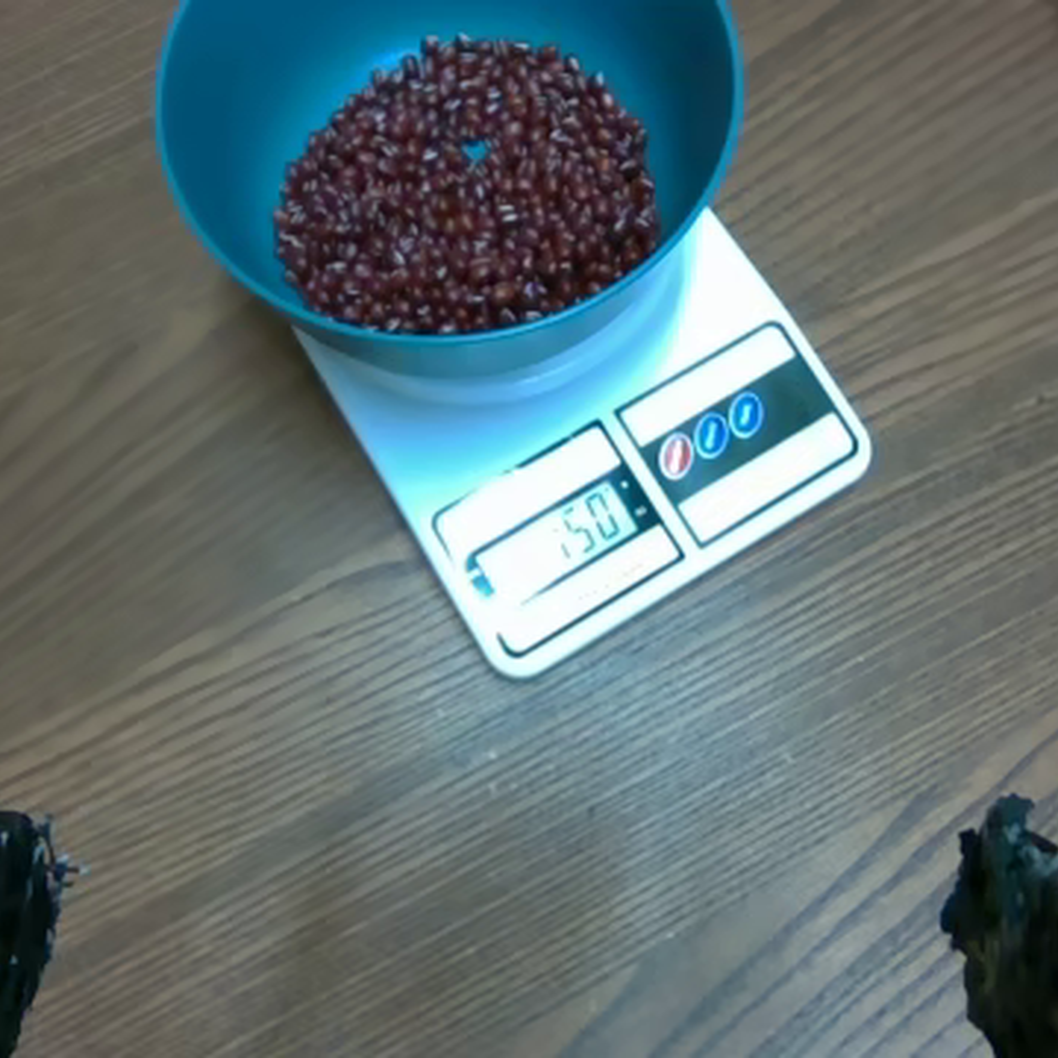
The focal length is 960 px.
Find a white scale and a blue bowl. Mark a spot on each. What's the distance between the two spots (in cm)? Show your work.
White scale: pixel (589, 474), depth ≈ 32.5 cm
Blue bowl: pixel (268, 60), depth ≈ 31.2 cm
Difference in the image plane ≈ 17.2 cm
Depth difference = 32.5 − 31.2 = 1.3 cm
Distance = √(difference in the image plane² + depth difference²) = √(17.2² + 1.3²) = 17.2 cm
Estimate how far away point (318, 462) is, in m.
0.350
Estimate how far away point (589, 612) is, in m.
0.317
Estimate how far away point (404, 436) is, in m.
0.328
